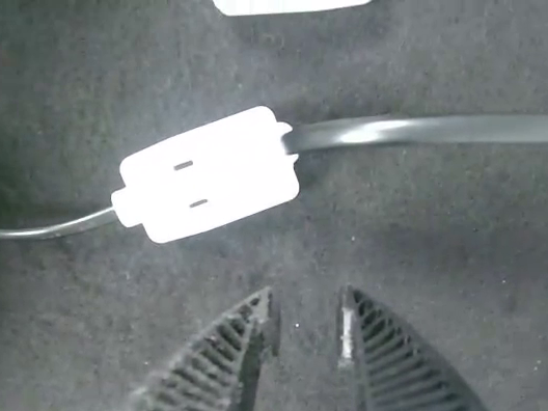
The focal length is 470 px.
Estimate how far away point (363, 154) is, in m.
0.16
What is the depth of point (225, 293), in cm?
17.1
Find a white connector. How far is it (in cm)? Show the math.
Pixel: (226, 170)
Edge pixels: (189, 131), (223, 224)
Size in pixels = √((223 - 189)² + (224 - 131)²) = 99 px
True size ≈ 3.0 cm
Distance = focal length × true size / size in pixels = 470 × 3.0 / 99 = 14.2 cm
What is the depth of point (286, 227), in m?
0.16
